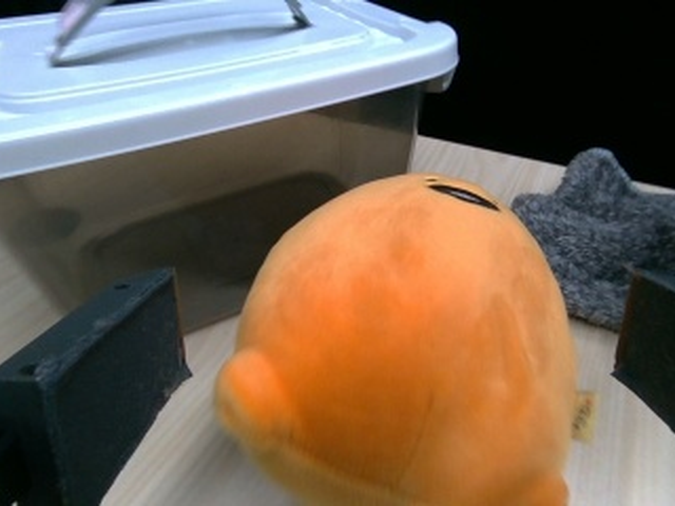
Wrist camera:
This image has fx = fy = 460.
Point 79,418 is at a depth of 0.062 metres.
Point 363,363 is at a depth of 0.107 metres.
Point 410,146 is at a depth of 0.255 metres.
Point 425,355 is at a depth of 0.103 metres.
